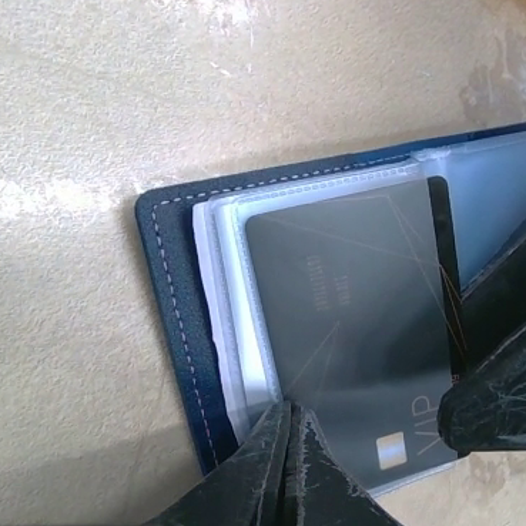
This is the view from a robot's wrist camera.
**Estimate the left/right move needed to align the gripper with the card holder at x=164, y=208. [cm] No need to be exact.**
Left: 3cm

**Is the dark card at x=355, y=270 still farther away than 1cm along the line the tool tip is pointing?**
Yes

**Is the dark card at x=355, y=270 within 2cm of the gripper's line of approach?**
No

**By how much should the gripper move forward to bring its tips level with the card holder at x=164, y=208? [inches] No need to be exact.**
Approximately 1in

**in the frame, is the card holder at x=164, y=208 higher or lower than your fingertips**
Higher

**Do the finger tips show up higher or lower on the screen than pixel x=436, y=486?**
Higher

